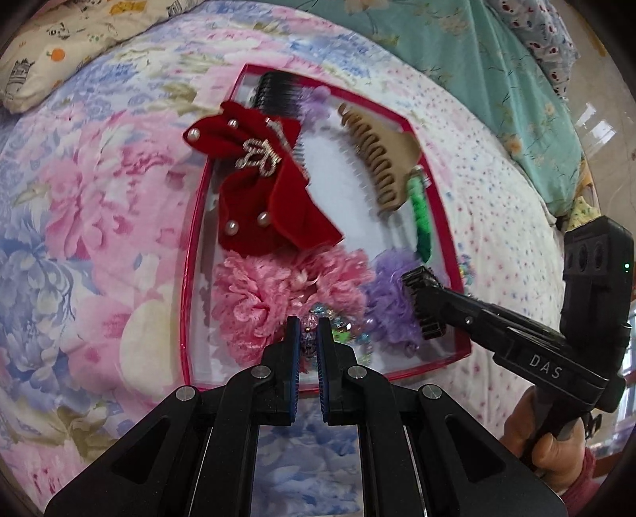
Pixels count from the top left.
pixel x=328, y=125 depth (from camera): 233 millimetres
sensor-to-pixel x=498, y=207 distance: 346 millimetres
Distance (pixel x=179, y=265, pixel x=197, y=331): 41 millimetres
